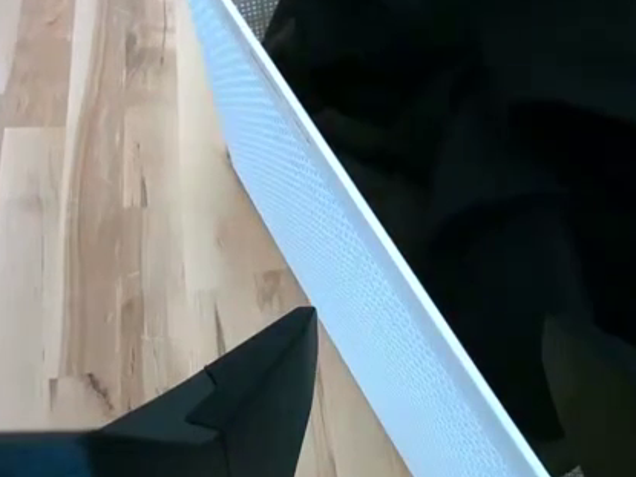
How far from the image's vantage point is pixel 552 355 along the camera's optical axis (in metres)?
0.10

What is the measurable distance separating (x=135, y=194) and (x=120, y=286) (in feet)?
0.26

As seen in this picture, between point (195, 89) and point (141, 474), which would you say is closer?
point (141, 474)

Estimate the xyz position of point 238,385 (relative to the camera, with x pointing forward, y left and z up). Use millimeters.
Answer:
(71, 11, -21)

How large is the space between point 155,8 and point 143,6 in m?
0.01

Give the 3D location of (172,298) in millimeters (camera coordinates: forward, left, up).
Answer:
(384, 106, -45)

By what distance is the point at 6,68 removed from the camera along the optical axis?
46.7 centimetres

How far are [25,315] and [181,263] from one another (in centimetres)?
10.7

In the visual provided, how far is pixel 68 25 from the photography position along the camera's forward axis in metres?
0.50

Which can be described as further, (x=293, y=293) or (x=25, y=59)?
(x=25, y=59)

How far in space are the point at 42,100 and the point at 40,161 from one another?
0.207 feet

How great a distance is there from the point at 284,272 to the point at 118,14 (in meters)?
0.31

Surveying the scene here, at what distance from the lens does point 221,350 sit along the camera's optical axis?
36.9cm

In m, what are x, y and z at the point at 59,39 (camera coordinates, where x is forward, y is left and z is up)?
(0.487, 0.232, 0.181)

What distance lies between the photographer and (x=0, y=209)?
40.5 centimetres

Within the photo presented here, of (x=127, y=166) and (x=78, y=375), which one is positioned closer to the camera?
(x=78, y=375)

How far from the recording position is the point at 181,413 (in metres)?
0.06

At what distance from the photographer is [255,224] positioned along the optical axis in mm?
418

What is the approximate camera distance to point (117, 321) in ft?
1.22

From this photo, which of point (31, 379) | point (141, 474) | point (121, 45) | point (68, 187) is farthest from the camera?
point (121, 45)

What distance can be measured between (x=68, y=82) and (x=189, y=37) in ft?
0.38

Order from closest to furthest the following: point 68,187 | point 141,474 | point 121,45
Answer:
point 141,474, point 68,187, point 121,45

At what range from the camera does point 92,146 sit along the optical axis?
438mm
